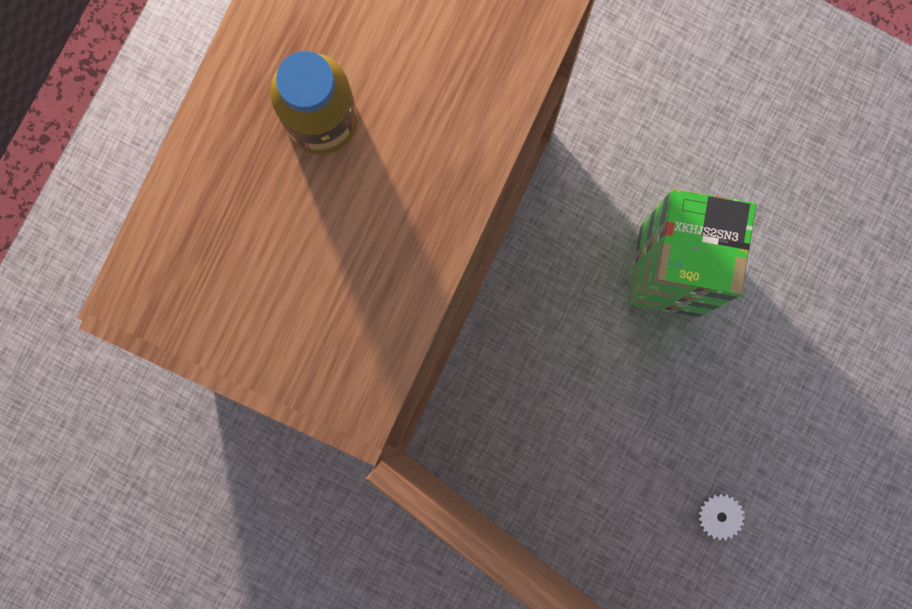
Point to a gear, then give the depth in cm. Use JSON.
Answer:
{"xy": [712, 512], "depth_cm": 131.2}

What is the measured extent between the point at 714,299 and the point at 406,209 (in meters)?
0.40

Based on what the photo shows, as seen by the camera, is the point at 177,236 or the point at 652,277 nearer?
the point at 177,236

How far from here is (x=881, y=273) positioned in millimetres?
1344

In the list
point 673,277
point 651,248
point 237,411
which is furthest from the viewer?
point 237,411

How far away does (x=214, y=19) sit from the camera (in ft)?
4.48

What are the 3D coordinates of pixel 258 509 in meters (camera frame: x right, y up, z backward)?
(-0.175, -0.182, -1.325)

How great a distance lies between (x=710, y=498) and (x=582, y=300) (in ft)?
0.68

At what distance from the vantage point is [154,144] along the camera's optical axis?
1.35 metres

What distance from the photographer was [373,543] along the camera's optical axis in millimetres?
1323

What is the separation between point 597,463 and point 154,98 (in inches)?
20.43

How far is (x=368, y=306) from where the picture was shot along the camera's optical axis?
0.87 metres

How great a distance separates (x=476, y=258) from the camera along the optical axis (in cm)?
110.5

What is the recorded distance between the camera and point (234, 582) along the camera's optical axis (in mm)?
1319

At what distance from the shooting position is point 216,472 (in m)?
1.33

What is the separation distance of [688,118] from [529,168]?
0.504ft

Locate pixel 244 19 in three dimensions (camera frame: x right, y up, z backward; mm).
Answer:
(-126, 169, -888)

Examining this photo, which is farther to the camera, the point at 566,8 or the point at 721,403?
the point at 721,403
